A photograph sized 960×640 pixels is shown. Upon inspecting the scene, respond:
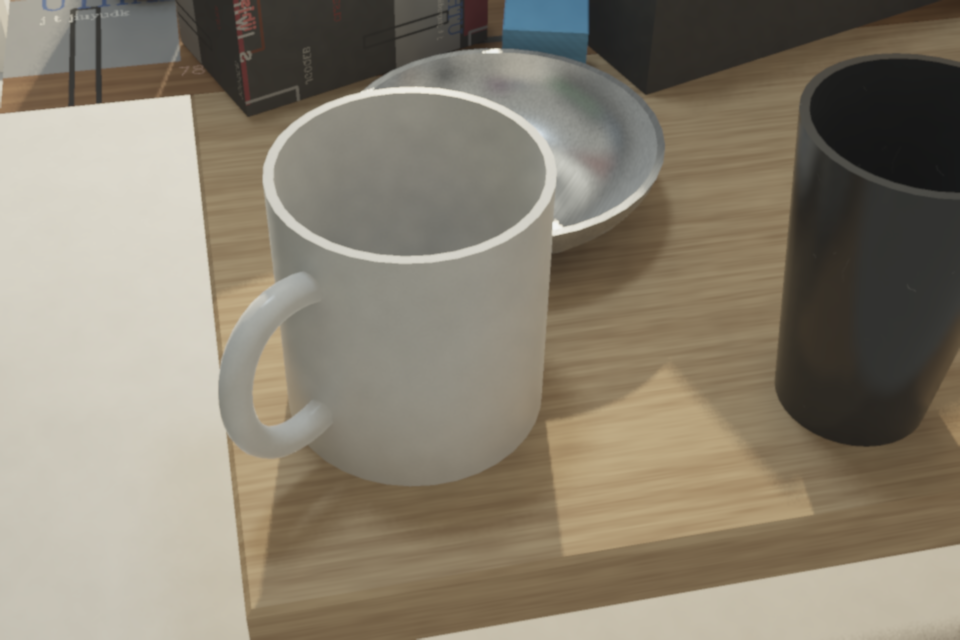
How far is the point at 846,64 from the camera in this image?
1.360ft

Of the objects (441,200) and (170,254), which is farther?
(170,254)

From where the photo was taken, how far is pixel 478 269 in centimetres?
37.9

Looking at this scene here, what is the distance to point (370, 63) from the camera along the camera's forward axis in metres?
0.60

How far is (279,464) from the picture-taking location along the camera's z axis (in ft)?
1.45

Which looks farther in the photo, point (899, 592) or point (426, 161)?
point (899, 592)

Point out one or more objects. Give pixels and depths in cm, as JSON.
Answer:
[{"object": "mug", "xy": [401, 326], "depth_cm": 38.7}]

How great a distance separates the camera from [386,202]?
46.1 cm

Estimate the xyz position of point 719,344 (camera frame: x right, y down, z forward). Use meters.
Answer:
(0.086, 0.009, 0.486)

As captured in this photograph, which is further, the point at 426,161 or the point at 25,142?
the point at 25,142

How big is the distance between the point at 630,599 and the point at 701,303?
0.398 ft

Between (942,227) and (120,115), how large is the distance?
1.43m

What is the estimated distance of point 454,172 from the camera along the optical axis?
0.45m

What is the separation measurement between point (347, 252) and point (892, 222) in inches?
5.98

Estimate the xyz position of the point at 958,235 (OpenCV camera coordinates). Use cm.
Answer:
(13.3, -2.4, 37.6)

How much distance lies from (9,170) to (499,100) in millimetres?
1151

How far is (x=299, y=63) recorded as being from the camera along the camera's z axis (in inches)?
22.89

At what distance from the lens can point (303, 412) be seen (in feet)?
1.38
